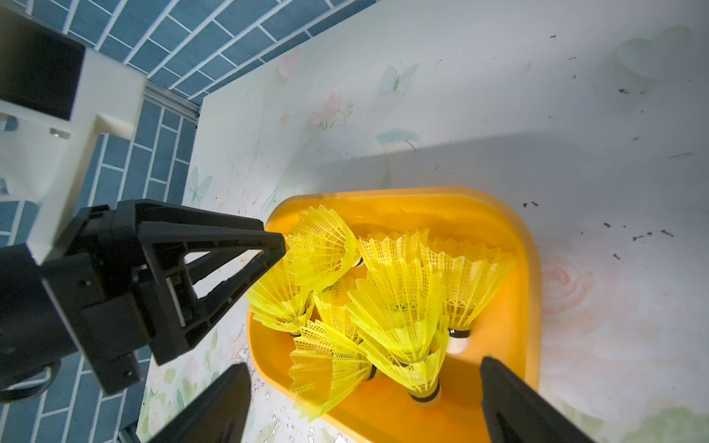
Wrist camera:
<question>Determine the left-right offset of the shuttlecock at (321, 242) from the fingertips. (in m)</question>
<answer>Looks like 0.034 m left.</answer>
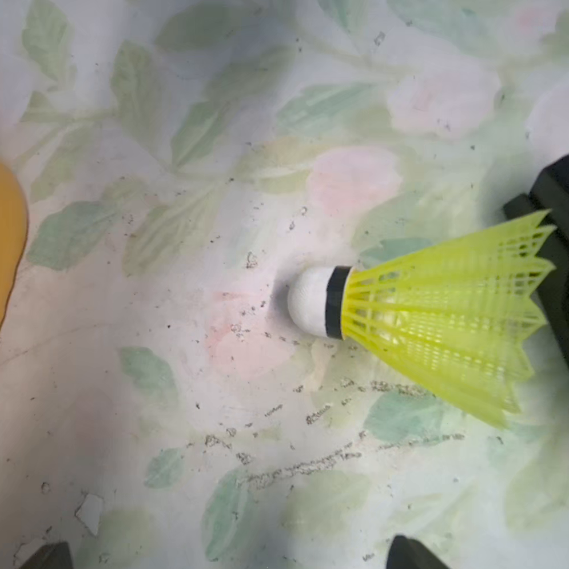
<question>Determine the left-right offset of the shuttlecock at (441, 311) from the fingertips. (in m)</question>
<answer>Looks like 0.067 m right.</answer>
